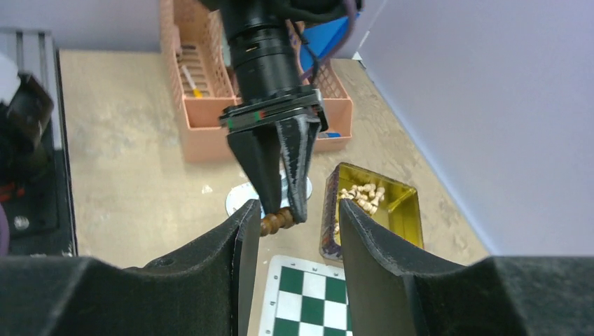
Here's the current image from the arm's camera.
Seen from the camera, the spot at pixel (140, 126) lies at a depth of 52 centimetres.
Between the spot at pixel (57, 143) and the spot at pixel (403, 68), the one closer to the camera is the spot at pixel (57, 143).
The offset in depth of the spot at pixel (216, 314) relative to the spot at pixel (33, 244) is -30 centimetres.
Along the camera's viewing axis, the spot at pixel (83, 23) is 56 centimetres out.
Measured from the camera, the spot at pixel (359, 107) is 77 centimetres away.
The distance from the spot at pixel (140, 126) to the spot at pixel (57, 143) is 12 centimetres.
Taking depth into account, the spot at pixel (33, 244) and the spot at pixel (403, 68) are 82 centimetres apart.
